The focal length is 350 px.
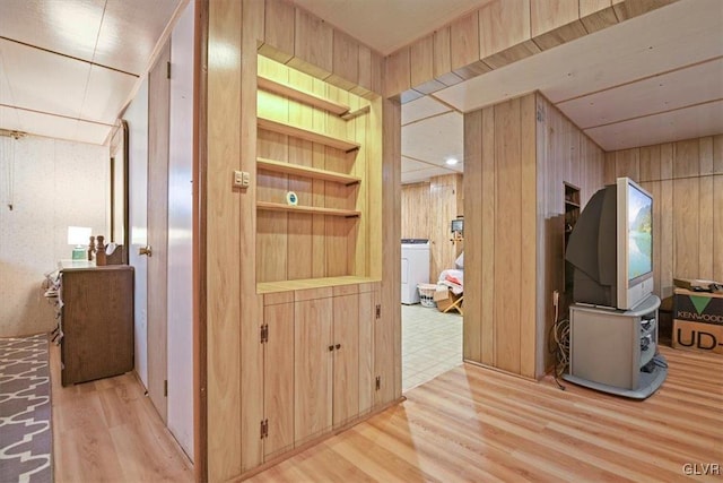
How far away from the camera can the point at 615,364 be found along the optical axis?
281cm

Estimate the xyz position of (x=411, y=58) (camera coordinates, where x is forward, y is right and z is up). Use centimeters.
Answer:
(236, 34, 123)

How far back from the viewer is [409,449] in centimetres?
200

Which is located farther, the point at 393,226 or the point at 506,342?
the point at 506,342

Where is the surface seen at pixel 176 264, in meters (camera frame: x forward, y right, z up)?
(1.97, -1.04, -0.13)

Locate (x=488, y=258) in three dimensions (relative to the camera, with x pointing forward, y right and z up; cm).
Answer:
(334, 121, -16)

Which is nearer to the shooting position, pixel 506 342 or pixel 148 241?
pixel 148 241

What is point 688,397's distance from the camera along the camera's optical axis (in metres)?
2.69

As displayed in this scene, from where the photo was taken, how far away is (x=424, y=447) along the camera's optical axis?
6.63ft

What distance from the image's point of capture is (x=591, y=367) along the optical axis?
2926 millimetres

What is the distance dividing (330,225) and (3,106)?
3553 mm

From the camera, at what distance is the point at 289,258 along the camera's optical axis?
2352mm

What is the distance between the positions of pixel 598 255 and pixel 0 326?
6.41 meters

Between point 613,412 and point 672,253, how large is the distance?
10.3 feet

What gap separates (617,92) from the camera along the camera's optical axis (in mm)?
3023

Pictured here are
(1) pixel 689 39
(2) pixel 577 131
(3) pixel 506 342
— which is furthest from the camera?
(2) pixel 577 131

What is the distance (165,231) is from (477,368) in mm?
2876

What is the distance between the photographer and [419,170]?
6109 millimetres

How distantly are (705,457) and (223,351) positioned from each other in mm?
2654

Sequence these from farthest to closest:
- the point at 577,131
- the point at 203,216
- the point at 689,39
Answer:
the point at 577,131, the point at 689,39, the point at 203,216

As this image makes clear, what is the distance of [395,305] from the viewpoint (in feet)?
8.44

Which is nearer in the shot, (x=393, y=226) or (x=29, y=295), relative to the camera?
(x=393, y=226)

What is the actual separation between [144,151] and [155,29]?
3.14 feet
